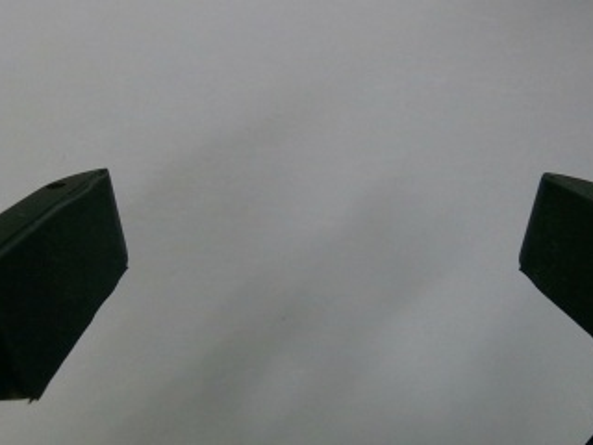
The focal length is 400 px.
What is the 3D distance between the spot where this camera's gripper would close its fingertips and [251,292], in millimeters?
68

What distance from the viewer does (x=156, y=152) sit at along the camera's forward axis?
7.49 inches

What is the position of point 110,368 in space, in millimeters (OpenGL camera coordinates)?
(-69, -54, -150)

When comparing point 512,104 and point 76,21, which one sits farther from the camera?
point 76,21

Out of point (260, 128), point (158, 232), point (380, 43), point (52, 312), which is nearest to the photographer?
point (52, 312)

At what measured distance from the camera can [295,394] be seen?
14.6 centimetres

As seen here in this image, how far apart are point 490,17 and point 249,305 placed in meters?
0.210

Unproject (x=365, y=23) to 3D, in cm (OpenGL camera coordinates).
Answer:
(3.9, 11.3, -22.6)

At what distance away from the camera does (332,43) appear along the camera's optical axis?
220 mm

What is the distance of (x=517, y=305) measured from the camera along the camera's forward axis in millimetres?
160

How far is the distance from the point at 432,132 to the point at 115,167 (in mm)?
152

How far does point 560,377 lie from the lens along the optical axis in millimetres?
149

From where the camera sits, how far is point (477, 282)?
0.538 ft

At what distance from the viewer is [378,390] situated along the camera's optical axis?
14.7 cm

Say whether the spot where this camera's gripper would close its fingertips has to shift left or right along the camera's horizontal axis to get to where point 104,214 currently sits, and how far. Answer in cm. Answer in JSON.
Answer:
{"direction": "left", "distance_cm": 4.4}

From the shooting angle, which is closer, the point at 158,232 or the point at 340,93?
the point at 158,232

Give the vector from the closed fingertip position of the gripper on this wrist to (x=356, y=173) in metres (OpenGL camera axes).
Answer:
(0.022, 0.018, -0.078)

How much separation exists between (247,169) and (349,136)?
0.052 meters

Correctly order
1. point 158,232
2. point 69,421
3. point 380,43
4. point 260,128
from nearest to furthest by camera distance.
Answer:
1. point 69,421
2. point 158,232
3. point 260,128
4. point 380,43

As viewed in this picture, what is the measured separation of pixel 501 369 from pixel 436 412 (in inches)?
1.20

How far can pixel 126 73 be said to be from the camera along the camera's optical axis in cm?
21.1

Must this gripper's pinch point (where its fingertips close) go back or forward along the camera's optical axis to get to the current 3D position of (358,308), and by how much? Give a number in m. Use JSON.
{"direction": "forward", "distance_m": 0.052}

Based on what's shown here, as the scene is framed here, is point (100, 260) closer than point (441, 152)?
Yes

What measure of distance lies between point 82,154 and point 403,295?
0.159 meters

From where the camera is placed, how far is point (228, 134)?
195mm

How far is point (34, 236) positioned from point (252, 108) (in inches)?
6.00

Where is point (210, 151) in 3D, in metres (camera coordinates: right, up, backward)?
(-0.041, 0.034, -0.191)
